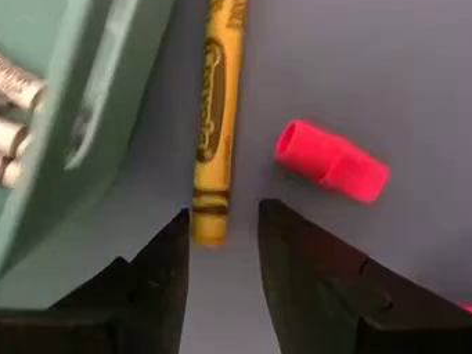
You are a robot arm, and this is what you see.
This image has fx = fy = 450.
real length of the short red crayon stub?

25 mm

Looking at the picture, what's the actual width of the short red crayon stub?

11 mm

Depth estimate for the yellow crayon, please.

103 mm

Could you work out the distance between the yellow crayon at (x=218, y=56) and the short red crayon stub at (x=334, y=161)?

35 mm

